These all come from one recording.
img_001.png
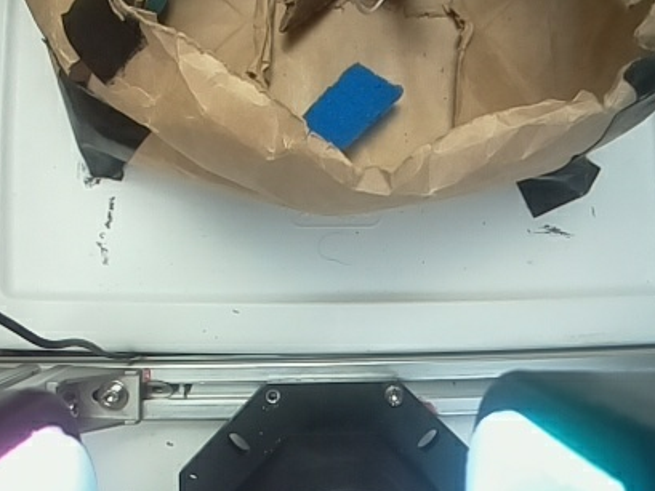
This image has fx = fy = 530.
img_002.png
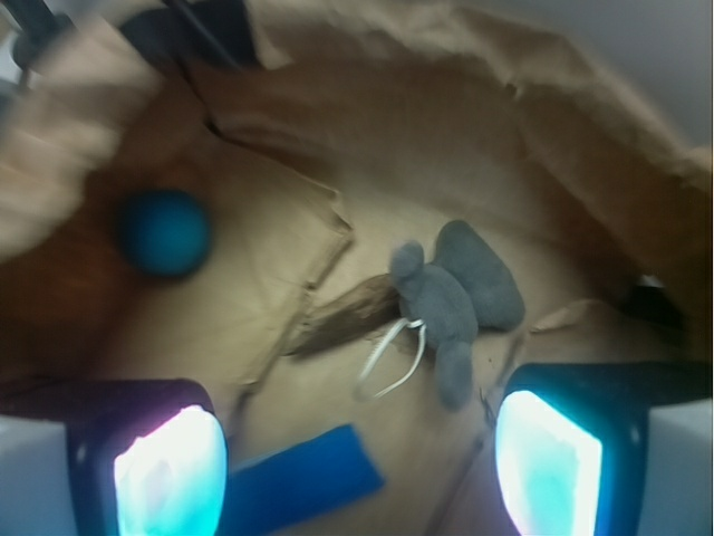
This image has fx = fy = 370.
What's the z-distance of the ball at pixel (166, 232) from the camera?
17.5 cm
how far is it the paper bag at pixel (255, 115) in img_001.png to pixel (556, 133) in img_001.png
9.3 cm
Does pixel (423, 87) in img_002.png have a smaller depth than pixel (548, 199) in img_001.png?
yes
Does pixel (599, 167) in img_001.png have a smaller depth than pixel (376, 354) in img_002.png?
no
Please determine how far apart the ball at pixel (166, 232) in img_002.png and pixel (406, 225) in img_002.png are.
11.7 cm
